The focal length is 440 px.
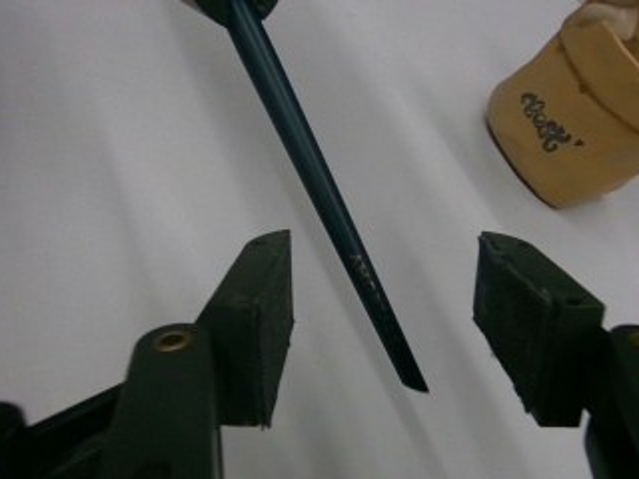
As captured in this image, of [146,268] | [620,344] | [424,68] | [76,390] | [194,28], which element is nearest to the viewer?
[620,344]

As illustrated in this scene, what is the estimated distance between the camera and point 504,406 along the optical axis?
6.28 inches

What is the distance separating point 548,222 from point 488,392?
0.099m

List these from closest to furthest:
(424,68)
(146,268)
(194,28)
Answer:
(146,268) < (194,28) < (424,68)

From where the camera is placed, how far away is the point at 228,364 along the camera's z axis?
0.238 feet

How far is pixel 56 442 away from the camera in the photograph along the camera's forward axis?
6.3 centimetres

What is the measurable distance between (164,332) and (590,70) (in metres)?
0.192

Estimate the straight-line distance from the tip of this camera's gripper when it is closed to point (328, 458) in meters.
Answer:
0.070

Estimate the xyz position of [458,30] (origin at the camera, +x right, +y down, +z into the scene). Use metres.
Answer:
(0.093, -0.139, 0.282)

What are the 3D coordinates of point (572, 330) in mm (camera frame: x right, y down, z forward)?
(41, 15, 68)

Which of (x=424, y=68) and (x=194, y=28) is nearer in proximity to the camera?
(x=194, y=28)

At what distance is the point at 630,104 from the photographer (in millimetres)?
165

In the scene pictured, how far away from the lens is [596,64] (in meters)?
0.171

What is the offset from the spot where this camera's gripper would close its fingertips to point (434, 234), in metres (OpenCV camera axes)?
(0.035, -0.009, 0.081)

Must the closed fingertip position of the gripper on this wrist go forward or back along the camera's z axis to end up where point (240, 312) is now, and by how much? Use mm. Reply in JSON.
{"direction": "back", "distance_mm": 42}

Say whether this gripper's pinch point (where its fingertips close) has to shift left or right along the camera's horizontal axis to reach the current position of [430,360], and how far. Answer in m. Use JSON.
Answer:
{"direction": "right", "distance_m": 0.026}

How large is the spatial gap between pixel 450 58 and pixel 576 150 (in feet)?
0.356

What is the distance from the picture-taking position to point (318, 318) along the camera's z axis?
0.161m

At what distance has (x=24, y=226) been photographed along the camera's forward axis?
0.509 ft

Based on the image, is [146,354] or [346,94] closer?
[146,354]

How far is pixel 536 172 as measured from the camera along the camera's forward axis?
0.692 feet

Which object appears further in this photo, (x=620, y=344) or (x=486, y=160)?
(x=486, y=160)

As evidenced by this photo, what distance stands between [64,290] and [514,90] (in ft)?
0.699

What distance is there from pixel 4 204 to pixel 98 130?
44 mm

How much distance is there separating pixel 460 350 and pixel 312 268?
6.6 centimetres

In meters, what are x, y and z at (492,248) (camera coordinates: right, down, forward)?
(0.037, 0.002, 0.091)

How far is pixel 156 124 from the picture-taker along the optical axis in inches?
7.43
